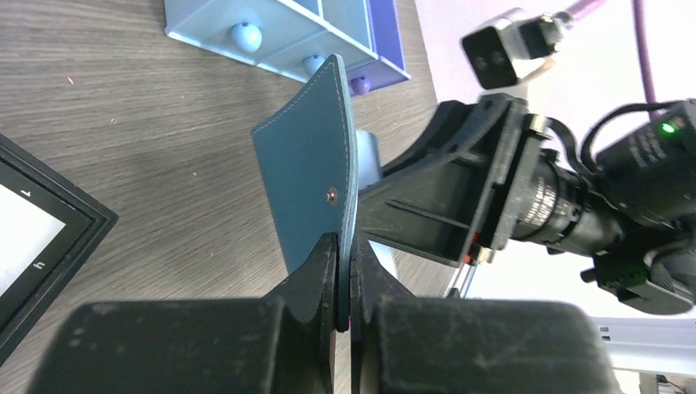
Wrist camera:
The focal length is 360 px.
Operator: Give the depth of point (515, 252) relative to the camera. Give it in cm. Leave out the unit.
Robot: 76.6
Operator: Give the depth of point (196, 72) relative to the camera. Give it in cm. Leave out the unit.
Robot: 23.7
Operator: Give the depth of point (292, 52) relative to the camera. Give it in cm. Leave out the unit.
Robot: 27.3
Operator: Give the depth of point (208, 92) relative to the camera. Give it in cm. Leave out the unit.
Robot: 24.3
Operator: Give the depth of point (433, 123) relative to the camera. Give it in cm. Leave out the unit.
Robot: 24.0
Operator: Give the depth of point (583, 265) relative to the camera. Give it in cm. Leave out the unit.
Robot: 70.5
